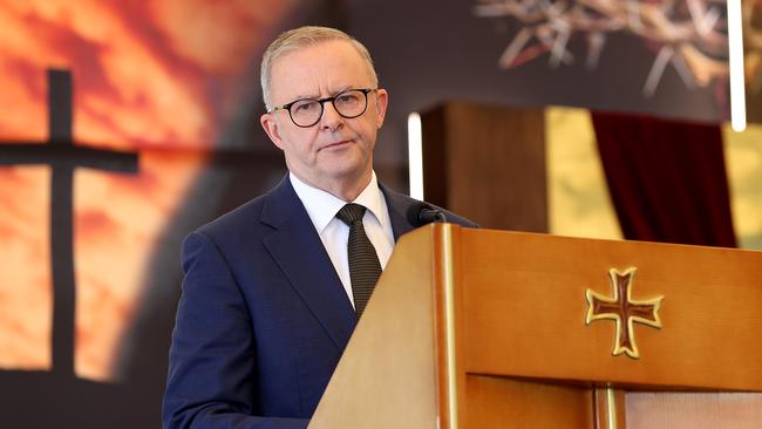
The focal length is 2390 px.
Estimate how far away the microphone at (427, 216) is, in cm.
442.1
